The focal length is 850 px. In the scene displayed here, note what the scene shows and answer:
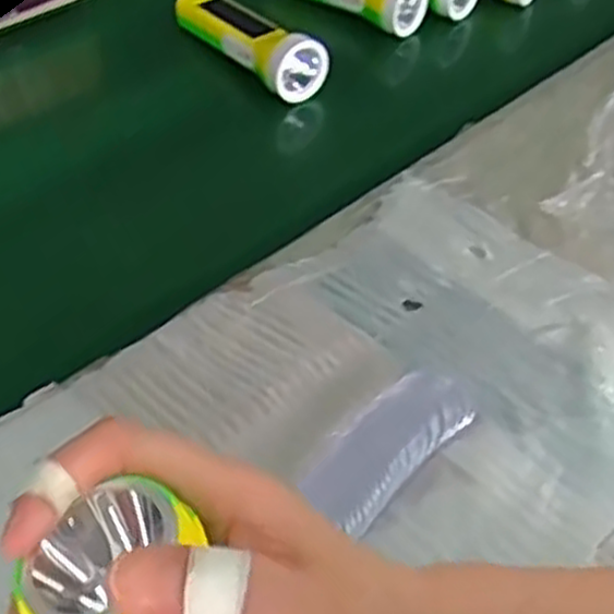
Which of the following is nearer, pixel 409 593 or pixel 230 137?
pixel 409 593

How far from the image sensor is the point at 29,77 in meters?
0.68

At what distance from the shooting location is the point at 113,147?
716 mm

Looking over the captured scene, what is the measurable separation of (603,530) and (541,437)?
6.0cm

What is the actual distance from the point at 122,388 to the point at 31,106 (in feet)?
1.08

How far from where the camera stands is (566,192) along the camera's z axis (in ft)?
1.91

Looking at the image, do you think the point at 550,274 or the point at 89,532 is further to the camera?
the point at 550,274

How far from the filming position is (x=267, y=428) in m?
0.46

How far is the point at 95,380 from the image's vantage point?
47.6 cm

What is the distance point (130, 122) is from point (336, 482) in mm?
397

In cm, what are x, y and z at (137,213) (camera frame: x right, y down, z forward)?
(-14.8, -8.2, 73.5)

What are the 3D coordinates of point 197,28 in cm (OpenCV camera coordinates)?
(-8.6, -21.9, 65.7)

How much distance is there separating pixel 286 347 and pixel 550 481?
0.16m

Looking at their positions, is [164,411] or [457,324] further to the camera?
[457,324]

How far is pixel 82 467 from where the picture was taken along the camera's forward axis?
0.24 meters

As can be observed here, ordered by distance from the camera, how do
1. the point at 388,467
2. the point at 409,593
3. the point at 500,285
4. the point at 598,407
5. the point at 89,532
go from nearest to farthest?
the point at 89,532 → the point at 409,593 → the point at 388,467 → the point at 598,407 → the point at 500,285

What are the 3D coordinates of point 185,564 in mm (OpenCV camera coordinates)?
(-30, 63, 209)

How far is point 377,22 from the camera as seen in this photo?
2.190 feet

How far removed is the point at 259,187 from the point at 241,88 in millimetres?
84

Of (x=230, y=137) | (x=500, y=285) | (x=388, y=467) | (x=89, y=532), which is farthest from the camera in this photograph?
(x=230, y=137)

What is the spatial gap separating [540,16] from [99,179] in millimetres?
401

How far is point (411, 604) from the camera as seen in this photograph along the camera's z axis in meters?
0.26

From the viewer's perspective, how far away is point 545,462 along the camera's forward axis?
0.47 metres
